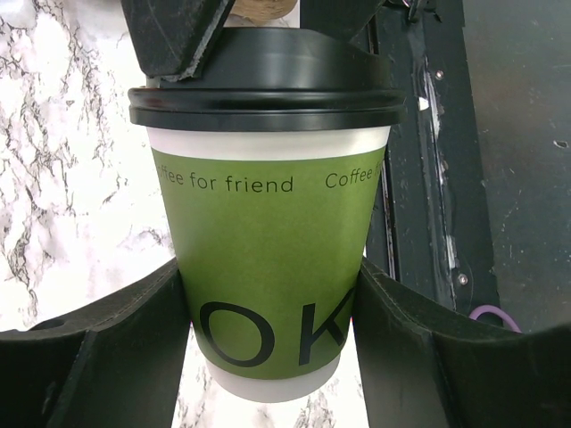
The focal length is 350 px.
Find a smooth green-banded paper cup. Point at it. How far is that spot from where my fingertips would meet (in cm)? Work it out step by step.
Where the fingertips would meet: at (272, 262), depth ≈ 14.9 cm
Smooth green-banded paper cup: at (268, 164), depth ≈ 8.4 cm
Ahead = object depth − fingertip depth = 8.4 − 14.9 = -6.5 cm
Right of the fingertips ≈ 0.2 cm
Down from the fingertips ≈ -3.2 cm
Total distance = √(ahead² + right² + down²) = √((-6.5)² + 0.2² + (-3.2)²) = 7.2 cm
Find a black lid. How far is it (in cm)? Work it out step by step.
Location: (270, 79)
Opposite edges: (266, 28), (266, 130)
Apparent size = 130 − 28 = 102 px
Real size ≈ 2.3 cm
Distance = focal length × real size ÷ apparent size = 350 × 2.3 ÷ 102 = 7.9 cm
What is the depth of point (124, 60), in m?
0.321
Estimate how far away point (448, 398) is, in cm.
6.0
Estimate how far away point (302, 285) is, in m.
0.104
